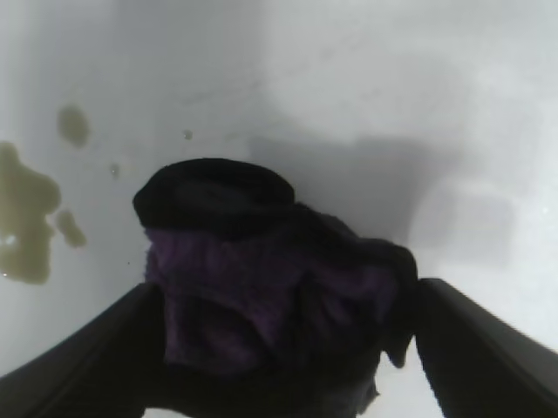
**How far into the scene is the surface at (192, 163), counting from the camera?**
around 146 millimeters

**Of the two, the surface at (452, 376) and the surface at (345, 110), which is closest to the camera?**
the surface at (452, 376)

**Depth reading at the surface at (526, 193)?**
around 142 millimeters

